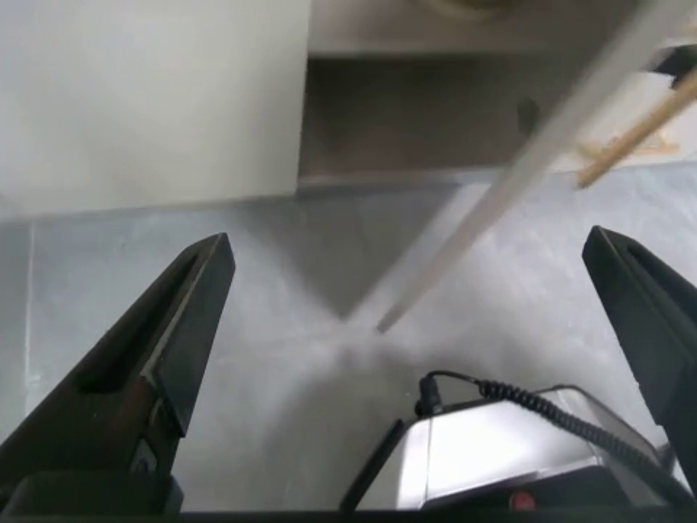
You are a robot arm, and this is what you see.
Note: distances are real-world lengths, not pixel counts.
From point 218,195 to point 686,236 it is 0.961 m.
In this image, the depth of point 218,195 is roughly 0.652 m.
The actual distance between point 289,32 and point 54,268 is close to 0.549 m.
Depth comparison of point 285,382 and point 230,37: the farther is point 285,382.
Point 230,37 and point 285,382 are 0.522 m apart.
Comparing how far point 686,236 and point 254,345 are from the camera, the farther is point 686,236.
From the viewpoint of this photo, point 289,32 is 0.411 m away.
